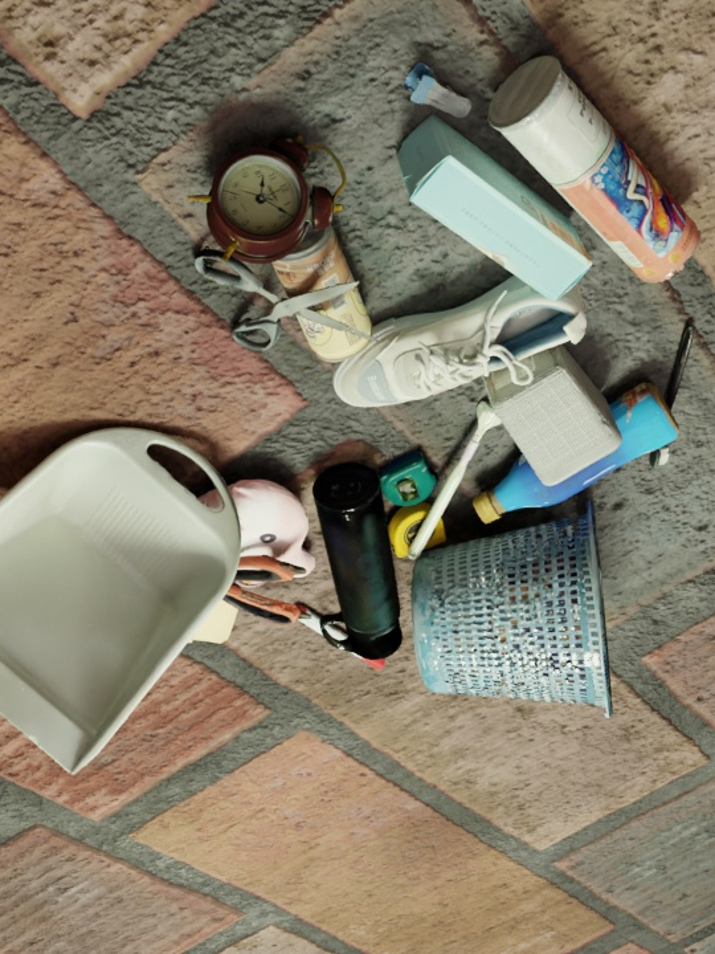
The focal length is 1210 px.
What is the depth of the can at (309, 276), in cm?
104.2
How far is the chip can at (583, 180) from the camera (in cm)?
101.3
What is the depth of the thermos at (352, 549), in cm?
127.1
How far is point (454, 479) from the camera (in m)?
1.219
